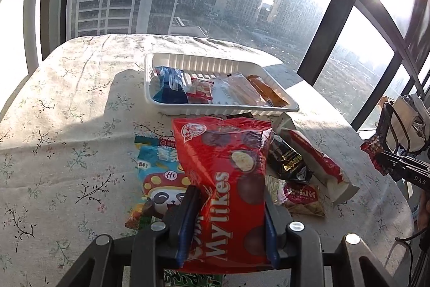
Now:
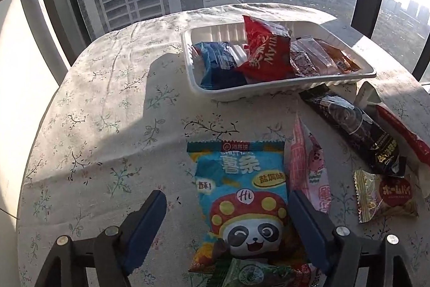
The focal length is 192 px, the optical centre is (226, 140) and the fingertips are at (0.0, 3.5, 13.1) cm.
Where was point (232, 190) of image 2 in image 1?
[161, 170]
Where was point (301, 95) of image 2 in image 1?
[228, 118]
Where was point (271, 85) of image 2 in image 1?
[206, 106]
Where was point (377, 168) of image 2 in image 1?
[283, 176]
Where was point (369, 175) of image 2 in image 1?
[276, 180]
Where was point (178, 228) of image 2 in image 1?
[120, 198]
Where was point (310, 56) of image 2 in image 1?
[244, 91]
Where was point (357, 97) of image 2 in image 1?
[275, 124]
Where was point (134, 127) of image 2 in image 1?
[95, 121]
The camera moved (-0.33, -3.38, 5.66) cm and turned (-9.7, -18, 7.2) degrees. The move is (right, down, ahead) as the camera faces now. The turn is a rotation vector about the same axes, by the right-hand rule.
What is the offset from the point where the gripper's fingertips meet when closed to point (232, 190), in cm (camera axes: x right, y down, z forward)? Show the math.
Same point in image 1: (161, 170)
Lens distortion: small
With the camera's turn undone = (161, 170) rotated by (9.7, 18, -7.2) degrees = (226, 140)
Shift in y = 140 - 190 = -50 px
Pixels from centre = 140 - 140 = 0 px
Depth = (focal length * move down - pixels from centre * move ahead) / shift = (192 * (-3.38) - 0 * 5.66) / (-50) = (-648.96 - 0) / (-50) = -648.96 / (-50) = 13.0 cm
Right of the camera = (x - centre x) * depth / focal length = (232 - 226) * 13.0 / 192 = 0.4 cm
Down from the camera = (y - centre y) * depth / focal length = (190 - 140) * 13.0 / 192 = 3.4 cm
From the fingertips = (right, down, depth) - fingertips = (0.4, 3.4, 13.0) - (0.0, 3.5, 13.1) = (0.4, -0.1, -0.1) cm
Would the fingertips close on that exact spot? yes
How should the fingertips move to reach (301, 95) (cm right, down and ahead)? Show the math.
Same point in image 1: (228, 118)
Lens distortion: too large to triangulate
Estimated depth: about 20.3 cm
Right of the camera: about 8.5 cm
Down from the camera: about -5.1 cm
From the fingertips = (right, down, depth) - fingertips = (8.5, -5.1, 20.3) - (0.0, 3.5, 13.1) = (8.5, -8.6, 7.2) cm
Would the fingertips close on that exact spot? no
